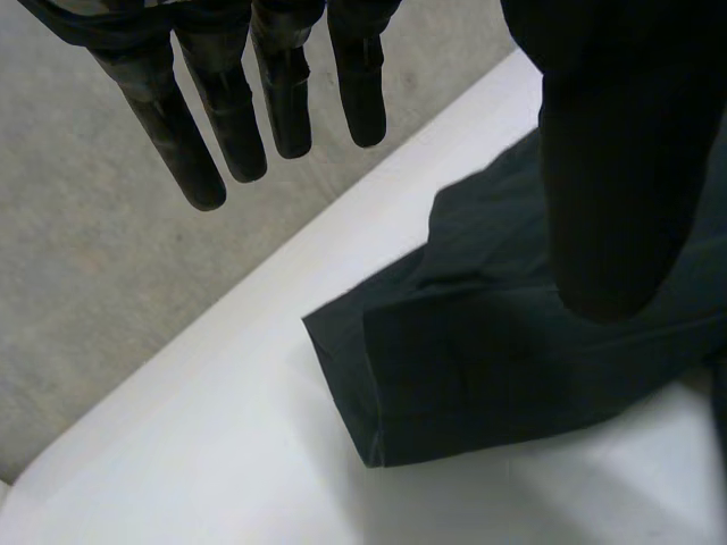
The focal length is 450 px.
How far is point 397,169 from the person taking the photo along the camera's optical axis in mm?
625

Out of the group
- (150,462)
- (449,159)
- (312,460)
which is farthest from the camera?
(449,159)

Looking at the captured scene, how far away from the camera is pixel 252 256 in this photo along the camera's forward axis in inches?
25.18

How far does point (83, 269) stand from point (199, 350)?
0.18 m

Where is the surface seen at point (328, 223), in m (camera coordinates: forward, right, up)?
(0.615, -0.049, 0.073)

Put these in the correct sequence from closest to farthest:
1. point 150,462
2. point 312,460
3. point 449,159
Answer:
point 312,460 → point 150,462 → point 449,159

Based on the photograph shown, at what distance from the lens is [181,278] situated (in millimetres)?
604

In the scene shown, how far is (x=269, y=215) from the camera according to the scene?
2.099 feet

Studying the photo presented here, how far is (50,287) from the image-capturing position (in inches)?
21.29

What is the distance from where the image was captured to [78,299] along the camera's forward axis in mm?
556

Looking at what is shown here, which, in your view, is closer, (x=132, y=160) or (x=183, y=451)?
(x=183, y=451)

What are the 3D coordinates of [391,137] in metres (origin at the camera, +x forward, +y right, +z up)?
(0.700, 0.042, 0.218)

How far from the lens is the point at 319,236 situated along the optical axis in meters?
0.60

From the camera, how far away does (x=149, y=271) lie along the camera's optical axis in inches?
23.05

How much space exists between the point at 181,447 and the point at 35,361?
0.30 metres

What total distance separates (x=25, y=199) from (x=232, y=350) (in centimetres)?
30.6

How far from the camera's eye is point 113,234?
1.835 feet

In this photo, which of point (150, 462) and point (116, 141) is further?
point (116, 141)

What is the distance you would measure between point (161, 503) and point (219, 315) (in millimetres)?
272

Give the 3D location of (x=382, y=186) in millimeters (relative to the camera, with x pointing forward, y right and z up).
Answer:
(604, 24, 121)

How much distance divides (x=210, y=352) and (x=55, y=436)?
0.26m

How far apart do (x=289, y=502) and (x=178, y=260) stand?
42.2 cm

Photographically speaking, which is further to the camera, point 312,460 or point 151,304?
point 151,304
